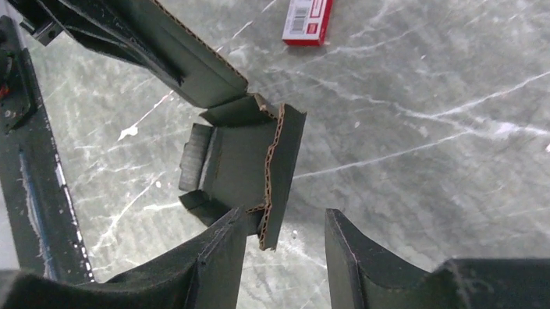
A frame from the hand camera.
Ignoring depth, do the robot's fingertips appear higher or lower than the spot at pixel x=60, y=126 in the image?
The robot's fingertips are lower in the image.
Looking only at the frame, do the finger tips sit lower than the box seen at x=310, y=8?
Yes.
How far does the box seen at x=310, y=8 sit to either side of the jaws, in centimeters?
Should be 1.5 centimeters to the right.
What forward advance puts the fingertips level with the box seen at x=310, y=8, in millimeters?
231 millimeters in the pointing direction.
